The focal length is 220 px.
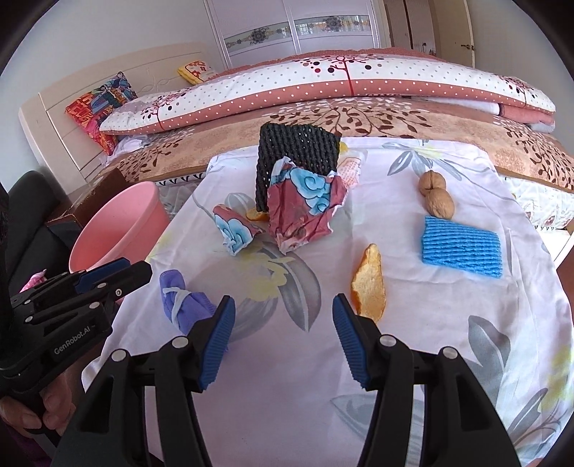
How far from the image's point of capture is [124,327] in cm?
18.0

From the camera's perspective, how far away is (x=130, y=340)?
0.169m

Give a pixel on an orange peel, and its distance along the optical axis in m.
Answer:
(370, 284), 0.158 m

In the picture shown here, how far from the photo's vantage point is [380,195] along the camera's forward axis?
0.779 ft

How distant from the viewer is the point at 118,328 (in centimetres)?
17.9

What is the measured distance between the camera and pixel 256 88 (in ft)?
1.602

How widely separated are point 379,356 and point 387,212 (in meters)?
0.183

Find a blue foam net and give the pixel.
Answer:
(461, 248)

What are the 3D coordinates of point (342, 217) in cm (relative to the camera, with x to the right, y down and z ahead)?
(6.0, -2.8, 22.7)

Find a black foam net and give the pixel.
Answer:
(294,151)

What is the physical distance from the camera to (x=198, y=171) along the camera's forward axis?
0.432m

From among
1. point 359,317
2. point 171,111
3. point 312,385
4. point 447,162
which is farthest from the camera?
point 171,111

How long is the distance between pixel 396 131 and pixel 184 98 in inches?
24.39

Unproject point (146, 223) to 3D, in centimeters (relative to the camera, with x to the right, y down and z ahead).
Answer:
(-19.4, -2.9, 26.4)

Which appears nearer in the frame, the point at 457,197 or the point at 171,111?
the point at 457,197

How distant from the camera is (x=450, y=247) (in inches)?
6.16

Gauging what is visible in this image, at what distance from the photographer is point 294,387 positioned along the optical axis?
12.7 cm

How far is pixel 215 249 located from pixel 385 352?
204 mm

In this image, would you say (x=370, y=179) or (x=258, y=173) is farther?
(x=370, y=179)

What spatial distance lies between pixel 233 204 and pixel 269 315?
0.168 metres
